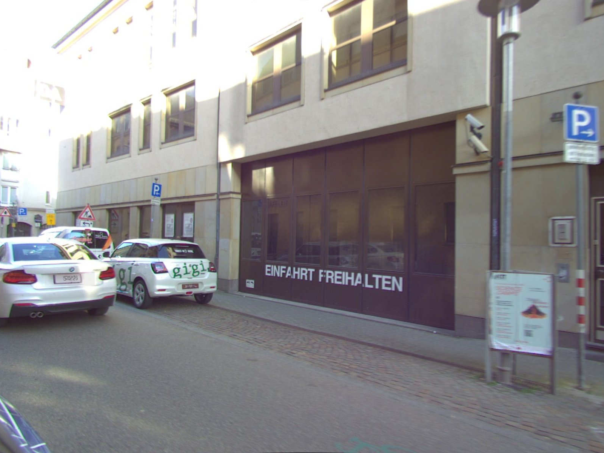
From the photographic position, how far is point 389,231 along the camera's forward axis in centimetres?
840

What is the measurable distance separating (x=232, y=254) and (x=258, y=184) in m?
2.32

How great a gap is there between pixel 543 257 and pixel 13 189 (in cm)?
3631

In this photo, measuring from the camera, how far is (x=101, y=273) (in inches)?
238

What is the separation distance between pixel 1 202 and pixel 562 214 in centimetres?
3646

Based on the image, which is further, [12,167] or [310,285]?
[12,167]

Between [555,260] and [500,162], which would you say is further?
[500,162]

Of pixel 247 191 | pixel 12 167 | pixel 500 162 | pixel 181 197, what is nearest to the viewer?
pixel 500 162

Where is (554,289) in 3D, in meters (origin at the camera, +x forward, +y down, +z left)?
(3.98, 0.65, -2.69)

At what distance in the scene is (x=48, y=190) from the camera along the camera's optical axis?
105 feet

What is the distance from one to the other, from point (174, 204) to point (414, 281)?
9623 millimetres

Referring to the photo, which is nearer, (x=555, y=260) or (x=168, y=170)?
(x=555, y=260)

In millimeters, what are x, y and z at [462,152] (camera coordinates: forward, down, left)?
(6927, -1330, -2966)

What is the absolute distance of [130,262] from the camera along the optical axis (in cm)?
838

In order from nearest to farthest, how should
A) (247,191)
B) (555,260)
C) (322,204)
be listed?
(555,260) → (322,204) → (247,191)

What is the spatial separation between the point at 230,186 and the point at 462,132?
23.9ft

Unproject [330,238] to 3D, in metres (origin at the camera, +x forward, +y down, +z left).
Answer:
(9.64, 0.30, -0.73)

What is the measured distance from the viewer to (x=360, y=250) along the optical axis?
913 cm

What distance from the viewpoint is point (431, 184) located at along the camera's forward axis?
7.87m

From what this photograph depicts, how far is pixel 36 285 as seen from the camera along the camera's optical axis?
18.0 ft

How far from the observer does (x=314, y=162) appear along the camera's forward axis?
10102 mm

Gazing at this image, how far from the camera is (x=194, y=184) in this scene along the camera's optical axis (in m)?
13.3

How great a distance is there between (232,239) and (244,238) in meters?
0.37
